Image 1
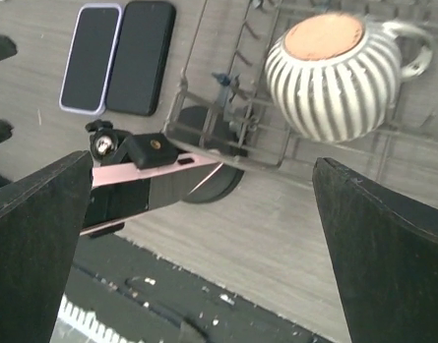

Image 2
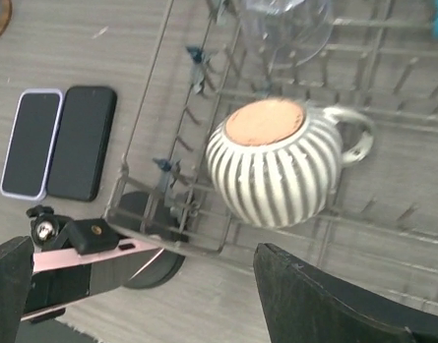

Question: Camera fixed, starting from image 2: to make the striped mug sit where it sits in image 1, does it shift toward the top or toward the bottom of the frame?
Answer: toward the top

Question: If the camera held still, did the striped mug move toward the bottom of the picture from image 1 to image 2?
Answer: yes

